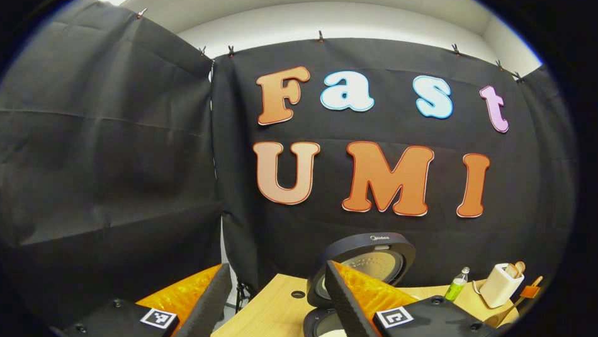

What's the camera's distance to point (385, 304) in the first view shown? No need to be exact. Approx. 77 millimetres.
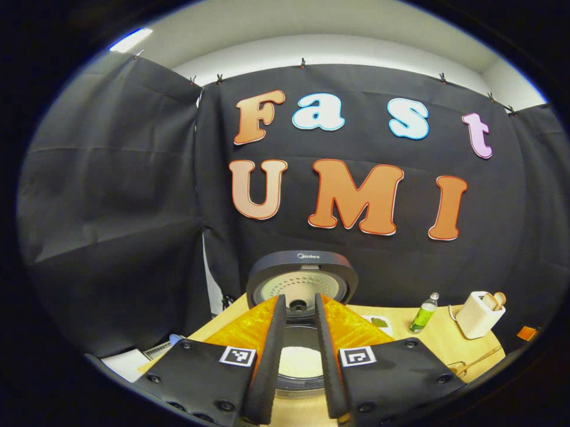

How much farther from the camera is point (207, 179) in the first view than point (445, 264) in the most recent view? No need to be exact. 354 millimetres.
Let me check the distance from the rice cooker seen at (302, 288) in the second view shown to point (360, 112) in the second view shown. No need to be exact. Approx. 799 millimetres.
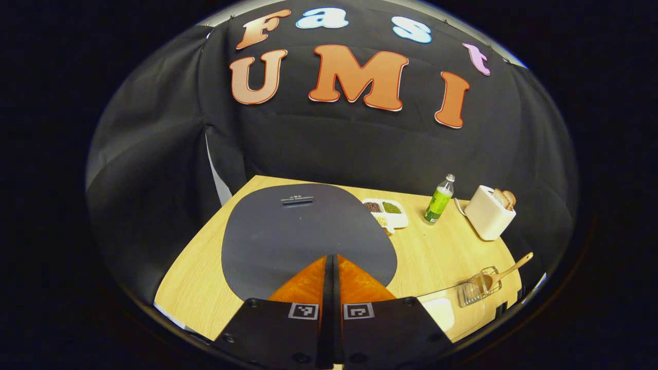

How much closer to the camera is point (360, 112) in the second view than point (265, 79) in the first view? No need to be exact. 279 millimetres.
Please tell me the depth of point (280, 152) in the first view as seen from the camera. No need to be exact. Approx. 919 millimetres.
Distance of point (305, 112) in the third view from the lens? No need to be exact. Approx. 601 millimetres.
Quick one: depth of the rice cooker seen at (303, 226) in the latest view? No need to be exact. Approx. 203 millimetres.
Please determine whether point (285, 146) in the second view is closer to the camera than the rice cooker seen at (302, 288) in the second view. No.
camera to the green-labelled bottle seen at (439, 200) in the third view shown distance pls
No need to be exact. Approx. 449 millimetres.
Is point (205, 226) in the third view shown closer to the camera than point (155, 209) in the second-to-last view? Yes.
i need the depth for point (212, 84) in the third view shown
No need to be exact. Approx. 537 millimetres.
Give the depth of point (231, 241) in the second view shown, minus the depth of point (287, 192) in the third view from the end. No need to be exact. 183 millimetres.
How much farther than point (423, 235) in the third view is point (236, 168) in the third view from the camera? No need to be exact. Approx. 474 millimetres.
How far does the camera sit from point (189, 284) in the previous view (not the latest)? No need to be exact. Approx. 950 millimetres.
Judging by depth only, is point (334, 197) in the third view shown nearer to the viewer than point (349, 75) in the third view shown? Yes.
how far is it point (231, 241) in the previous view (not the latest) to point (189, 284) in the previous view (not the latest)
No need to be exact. Approx. 401 millimetres.
